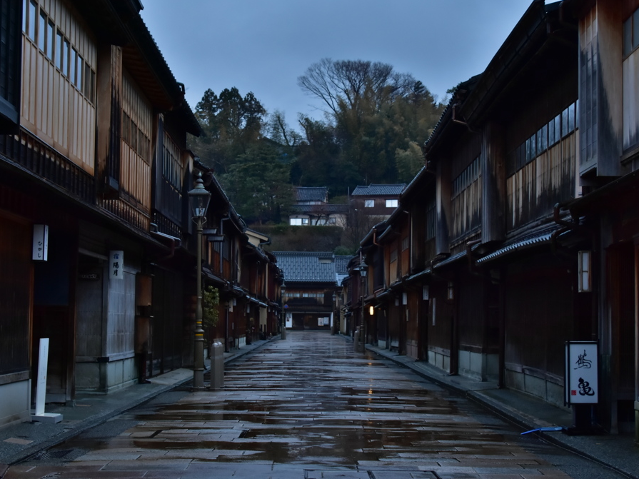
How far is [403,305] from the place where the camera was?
42.2m

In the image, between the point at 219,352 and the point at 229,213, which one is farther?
the point at 229,213

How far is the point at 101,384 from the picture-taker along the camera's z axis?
61.4 ft

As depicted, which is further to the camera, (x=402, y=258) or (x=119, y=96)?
(x=402, y=258)

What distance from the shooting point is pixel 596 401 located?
42.0 feet

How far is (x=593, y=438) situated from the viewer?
40.6 ft

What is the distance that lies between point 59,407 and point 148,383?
21.1ft

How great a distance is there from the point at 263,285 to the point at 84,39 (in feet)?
185

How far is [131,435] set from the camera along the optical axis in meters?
12.7

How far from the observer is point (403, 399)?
762 inches

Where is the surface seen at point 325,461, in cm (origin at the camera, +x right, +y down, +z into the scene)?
(9, 296, 1042)

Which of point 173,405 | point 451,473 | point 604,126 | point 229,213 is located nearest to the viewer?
point 451,473

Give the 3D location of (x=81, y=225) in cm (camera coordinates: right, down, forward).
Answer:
(-497, -30, 1637)

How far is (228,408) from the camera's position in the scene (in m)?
16.8

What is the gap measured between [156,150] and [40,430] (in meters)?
12.6

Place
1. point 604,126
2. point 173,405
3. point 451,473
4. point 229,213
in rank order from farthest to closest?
point 229,213
point 173,405
point 604,126
point 451,473

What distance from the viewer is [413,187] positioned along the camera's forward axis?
33.8 m

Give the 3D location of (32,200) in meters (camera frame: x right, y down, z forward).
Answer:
(-4.90, -0.67, 13.37)

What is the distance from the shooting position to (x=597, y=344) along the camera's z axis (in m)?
13.0

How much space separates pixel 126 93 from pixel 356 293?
5627cm

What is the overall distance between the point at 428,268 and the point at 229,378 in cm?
1037

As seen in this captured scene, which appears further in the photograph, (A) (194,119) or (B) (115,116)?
(A) (194,119)

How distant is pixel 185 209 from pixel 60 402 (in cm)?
1399
